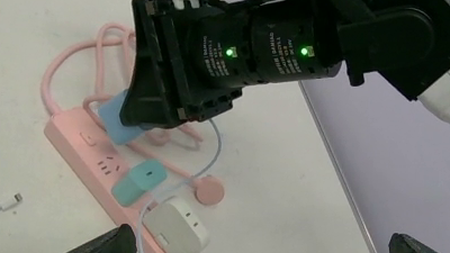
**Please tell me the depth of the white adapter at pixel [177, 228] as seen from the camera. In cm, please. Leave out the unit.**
45.0

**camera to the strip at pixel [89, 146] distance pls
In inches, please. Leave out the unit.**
18.5

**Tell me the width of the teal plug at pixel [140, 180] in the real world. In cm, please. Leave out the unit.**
2.8

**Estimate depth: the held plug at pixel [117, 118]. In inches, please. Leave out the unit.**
16.3

